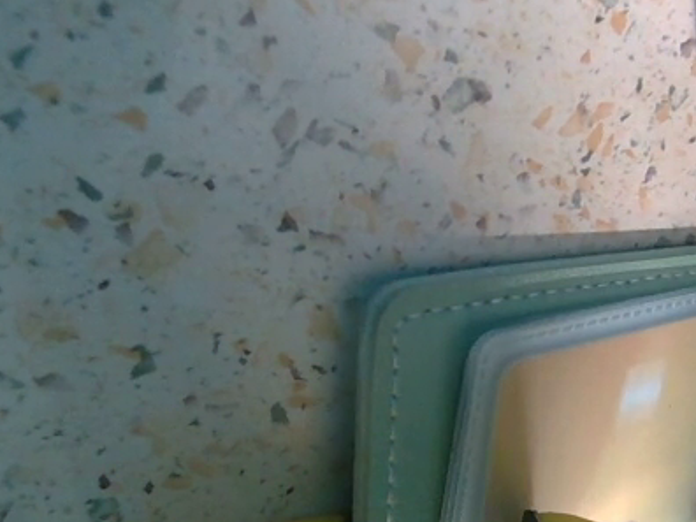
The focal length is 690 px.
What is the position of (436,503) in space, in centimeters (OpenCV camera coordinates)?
(1.2, 3.2, 8.8)

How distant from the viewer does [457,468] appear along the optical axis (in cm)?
8.4

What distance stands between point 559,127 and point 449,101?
0.02 metres

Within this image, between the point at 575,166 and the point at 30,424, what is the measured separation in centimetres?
6.8

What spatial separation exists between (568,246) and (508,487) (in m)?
0.03

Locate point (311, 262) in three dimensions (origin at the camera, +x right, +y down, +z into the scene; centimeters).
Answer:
(-0.4, 0.0, 7.5)

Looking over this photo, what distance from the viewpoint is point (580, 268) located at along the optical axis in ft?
0.29

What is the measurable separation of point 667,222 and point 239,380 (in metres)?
0.06

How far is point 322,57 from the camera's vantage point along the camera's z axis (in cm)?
6.8

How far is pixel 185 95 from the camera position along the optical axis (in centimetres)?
6.5

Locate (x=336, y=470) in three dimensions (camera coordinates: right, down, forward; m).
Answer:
(-0.001, 0.027, 0.086)

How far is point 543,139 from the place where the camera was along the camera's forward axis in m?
0.08

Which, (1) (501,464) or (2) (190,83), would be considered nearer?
(2) (190,83)

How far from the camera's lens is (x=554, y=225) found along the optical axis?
0.09m

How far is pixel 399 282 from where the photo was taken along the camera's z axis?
0.260 feet

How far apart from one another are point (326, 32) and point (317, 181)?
0.048 feet

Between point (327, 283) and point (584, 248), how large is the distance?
0.121 ft

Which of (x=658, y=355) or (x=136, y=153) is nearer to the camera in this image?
(x=136, y=153)

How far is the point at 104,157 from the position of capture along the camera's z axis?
64 mm

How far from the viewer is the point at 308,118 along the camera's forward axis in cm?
7.0

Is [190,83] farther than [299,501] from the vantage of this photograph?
No
